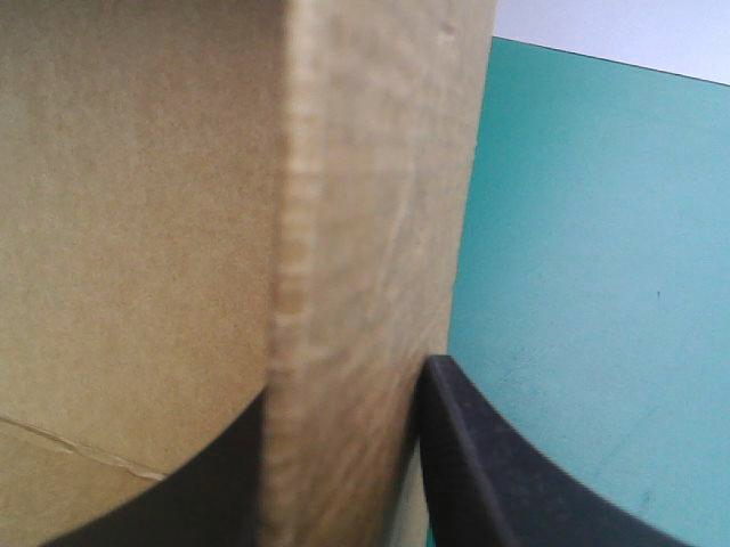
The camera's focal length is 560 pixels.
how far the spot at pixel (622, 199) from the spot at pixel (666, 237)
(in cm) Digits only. 4.7
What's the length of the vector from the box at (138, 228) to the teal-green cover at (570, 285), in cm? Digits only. 36.7
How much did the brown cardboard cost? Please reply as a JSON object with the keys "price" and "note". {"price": null, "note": "The photo doesn't show what the cardboard cost."}
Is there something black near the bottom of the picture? Yes, there is.
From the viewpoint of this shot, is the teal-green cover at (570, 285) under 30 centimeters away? No
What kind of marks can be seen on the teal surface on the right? It has a few small dark specks and faint scuffs.
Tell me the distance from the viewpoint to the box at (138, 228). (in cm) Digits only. 16.9
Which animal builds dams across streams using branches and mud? The beaver.
